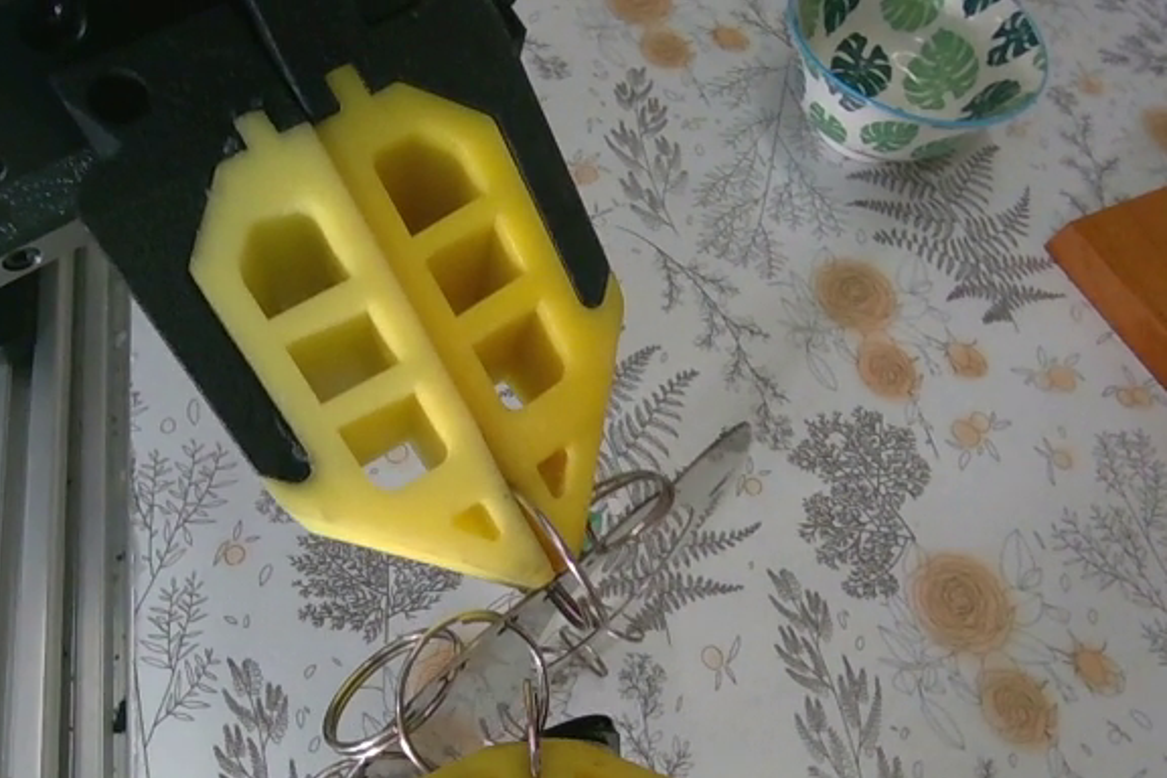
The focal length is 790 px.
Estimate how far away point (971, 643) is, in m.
0.30
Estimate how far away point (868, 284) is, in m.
0.37
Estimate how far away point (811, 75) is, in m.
0.36
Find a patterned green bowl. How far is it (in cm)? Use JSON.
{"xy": [908, 75], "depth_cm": 41.2}
